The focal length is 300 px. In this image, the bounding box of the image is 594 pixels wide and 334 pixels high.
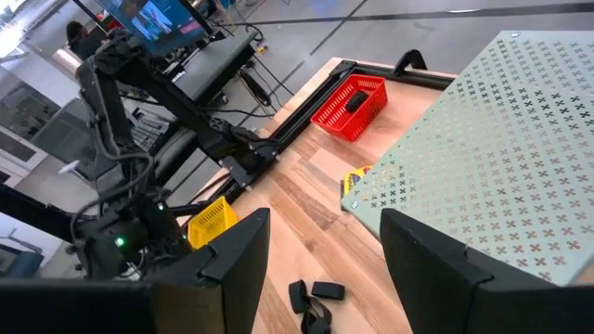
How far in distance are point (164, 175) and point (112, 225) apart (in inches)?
27.92

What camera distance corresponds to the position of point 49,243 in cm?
328.5

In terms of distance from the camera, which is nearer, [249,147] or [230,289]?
[230,289]

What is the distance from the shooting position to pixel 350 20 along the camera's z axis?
129.66 inches

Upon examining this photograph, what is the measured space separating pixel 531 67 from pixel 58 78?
216.66 inches

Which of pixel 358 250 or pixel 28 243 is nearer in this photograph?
pixel 358 250

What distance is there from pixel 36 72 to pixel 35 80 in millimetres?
103

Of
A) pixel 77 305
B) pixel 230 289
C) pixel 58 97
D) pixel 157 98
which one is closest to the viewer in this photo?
pixel 77 305

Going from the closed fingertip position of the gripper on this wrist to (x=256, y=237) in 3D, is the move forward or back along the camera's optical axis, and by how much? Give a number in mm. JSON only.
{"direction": "back", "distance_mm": 27}

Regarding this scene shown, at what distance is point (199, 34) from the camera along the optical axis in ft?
3.100

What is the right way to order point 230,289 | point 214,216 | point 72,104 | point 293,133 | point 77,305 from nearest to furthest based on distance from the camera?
point 77,305, point 230,289, point 214,216, point 293,133, point 72,104

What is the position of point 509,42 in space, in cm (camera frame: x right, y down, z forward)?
(26.9, -16.1, 38.1)

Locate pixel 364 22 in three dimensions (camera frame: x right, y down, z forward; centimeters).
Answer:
(68.0, -148.9, 306.2)

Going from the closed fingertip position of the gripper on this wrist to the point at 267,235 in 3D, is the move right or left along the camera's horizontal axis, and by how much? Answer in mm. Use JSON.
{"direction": "left", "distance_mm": 20}

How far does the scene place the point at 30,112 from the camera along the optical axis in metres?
4.166

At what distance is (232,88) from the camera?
376.7cm

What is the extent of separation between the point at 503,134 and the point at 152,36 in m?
1.233

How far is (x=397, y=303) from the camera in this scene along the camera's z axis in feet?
1.314

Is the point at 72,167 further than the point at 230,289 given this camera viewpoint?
Yes

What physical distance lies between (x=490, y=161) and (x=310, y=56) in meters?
3.253

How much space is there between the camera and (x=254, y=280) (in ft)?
0.275

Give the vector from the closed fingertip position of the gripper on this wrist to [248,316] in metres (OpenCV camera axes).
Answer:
(-0.023, 0.020, -0.031)

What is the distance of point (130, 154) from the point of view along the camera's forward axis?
0.429 meters

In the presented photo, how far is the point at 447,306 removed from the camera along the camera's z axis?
0.220ft

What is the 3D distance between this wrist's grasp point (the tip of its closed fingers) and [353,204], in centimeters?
26.6

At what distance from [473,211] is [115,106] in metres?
0.500

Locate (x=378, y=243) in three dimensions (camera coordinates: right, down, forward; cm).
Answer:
(12.6, 11.7, 47.1)
